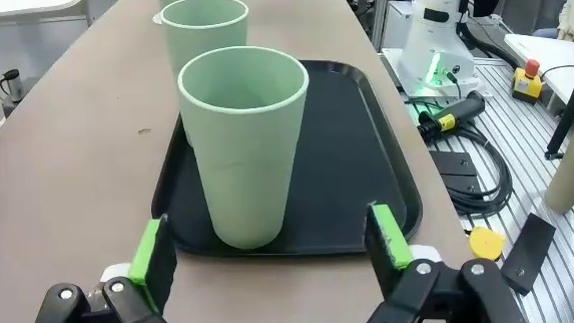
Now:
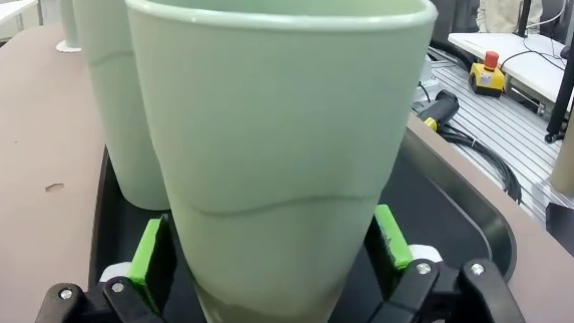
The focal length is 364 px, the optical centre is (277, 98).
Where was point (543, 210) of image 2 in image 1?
[524, 217]
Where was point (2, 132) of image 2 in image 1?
[108, 90]
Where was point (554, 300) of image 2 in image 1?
hidden
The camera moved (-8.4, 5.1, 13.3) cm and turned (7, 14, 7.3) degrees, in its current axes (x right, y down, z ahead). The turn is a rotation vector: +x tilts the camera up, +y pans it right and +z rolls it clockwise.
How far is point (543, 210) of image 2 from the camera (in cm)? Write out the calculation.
In image 1: (524, 217)
Lens distortion: too large to triangulate
Depth: about 42.8 cm
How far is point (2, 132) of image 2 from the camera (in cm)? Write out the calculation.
In image 1: (108, 90)
Lens distortion: too large to triangulate
Depth: about 29.8 cm
